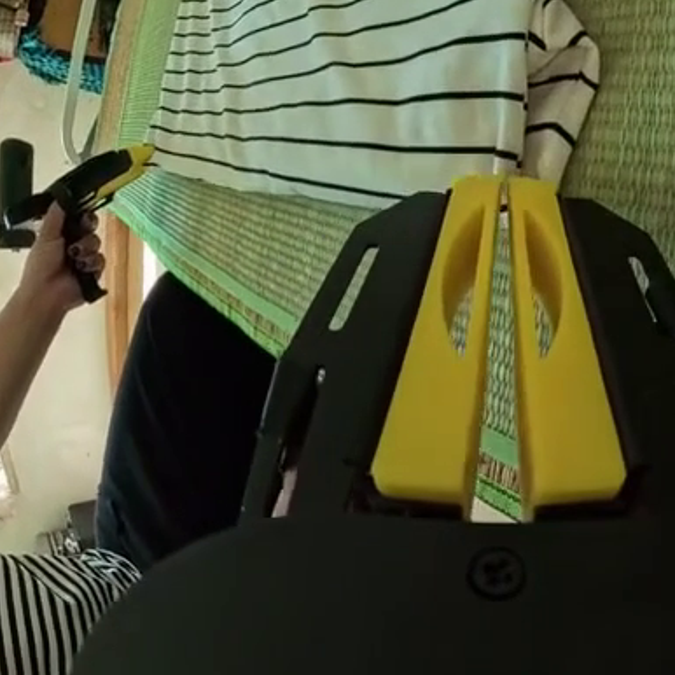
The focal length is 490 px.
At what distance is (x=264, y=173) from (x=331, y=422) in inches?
11.69

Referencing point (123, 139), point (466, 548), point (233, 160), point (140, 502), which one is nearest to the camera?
point (466, 548)

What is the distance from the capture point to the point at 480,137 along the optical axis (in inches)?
7.03

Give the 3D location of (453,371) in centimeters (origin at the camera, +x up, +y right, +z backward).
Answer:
(-0.6, 1.8, -7.6)

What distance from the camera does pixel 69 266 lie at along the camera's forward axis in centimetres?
53.0

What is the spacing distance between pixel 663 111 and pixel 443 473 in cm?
15.6

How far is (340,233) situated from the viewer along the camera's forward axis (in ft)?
0.982

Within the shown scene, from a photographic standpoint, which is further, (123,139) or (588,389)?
(123,139)

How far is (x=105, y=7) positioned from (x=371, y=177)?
8.497ft

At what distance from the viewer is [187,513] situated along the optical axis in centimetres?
49.1

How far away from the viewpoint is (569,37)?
0.483 feet

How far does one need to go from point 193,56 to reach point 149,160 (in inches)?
5.23

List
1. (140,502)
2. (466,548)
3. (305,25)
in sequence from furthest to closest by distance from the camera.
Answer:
(140,502) > (305,25) > (466,548)

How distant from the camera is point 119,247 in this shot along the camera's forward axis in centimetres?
345.4

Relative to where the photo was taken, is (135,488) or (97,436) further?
(97,436)

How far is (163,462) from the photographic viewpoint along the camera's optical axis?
50.9cm

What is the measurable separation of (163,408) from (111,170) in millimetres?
256

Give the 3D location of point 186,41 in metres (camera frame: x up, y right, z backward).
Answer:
(0.314, -0.193, -0.490)

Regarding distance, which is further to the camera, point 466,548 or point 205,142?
point 205,142

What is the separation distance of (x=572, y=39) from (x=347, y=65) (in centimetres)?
14.4

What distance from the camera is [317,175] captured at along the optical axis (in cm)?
28.6

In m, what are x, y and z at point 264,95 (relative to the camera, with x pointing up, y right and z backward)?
(0.174, -0.063, -0.342)

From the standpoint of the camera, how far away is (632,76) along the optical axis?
141 mm
